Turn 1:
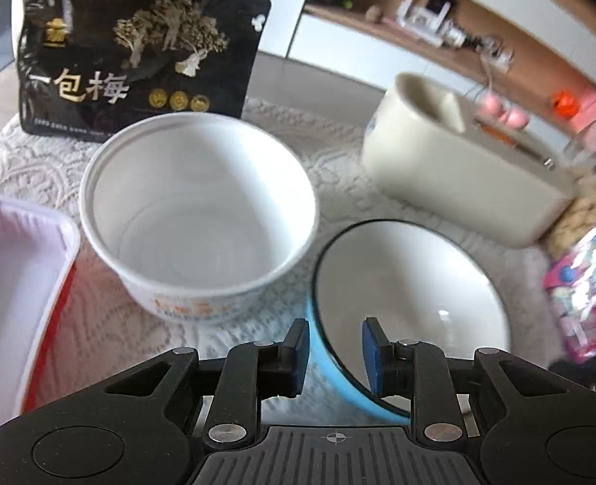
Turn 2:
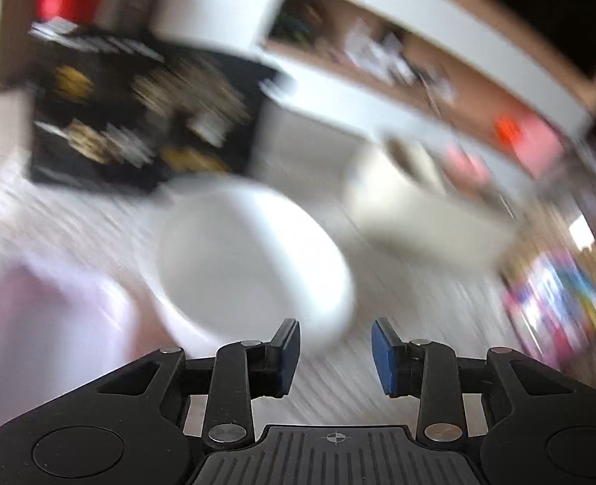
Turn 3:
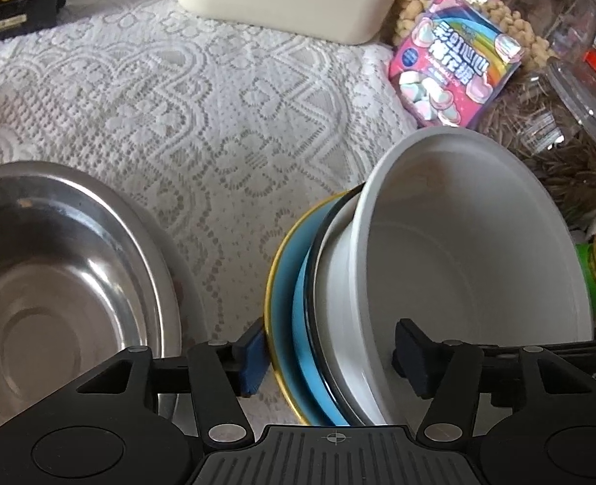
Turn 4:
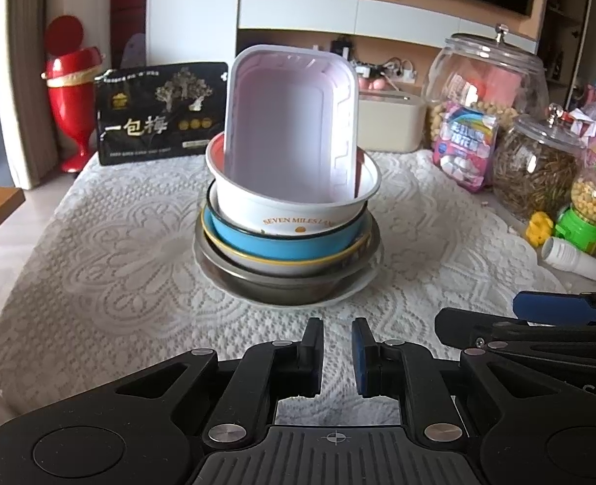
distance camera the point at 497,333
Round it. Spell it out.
thirteen centimetres

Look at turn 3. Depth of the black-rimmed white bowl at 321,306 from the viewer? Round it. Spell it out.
eleven centimetres

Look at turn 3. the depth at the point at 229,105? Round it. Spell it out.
twenty-nine centimetres

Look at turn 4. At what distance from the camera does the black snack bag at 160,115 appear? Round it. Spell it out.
fifty-six centimetres

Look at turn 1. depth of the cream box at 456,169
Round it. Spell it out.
thirty-three centimetres

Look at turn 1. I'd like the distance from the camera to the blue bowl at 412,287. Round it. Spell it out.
twenty-six centimetres

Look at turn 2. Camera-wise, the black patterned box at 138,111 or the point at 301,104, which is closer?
the black patterned box at 138,111

